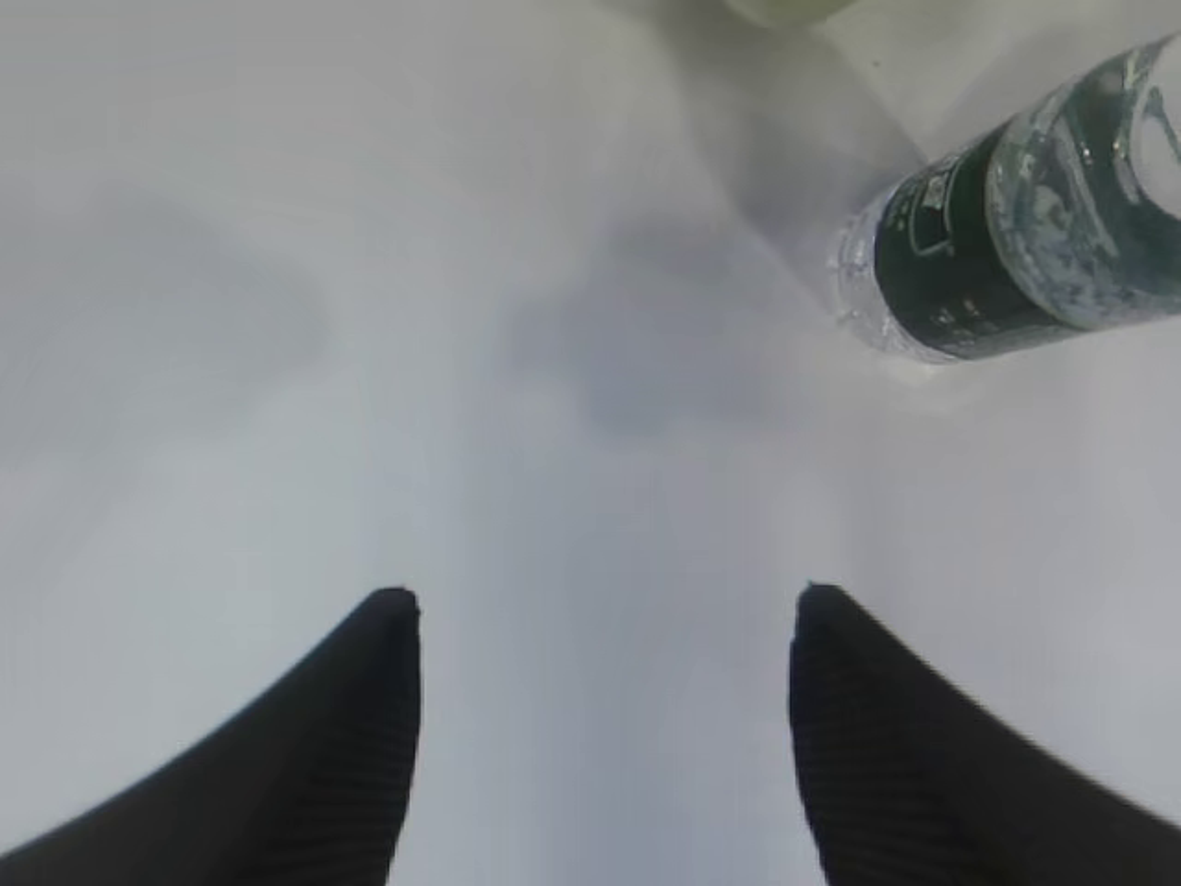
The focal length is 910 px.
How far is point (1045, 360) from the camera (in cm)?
29.1
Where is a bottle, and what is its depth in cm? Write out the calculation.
Location: (1039, 235)
Edge pixels: (997, 127), (1046, 342)
Span in pixels = sqrt((1046 - 997)^2 + (342 - 127)^2) = 221 px
Actual span: about 5.1 cm
Distance = focal length * actual span / span in pixels = 910 * 5.1 / 221 = 21.0 cm
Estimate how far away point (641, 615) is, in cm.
26.2
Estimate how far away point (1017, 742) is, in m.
0.083
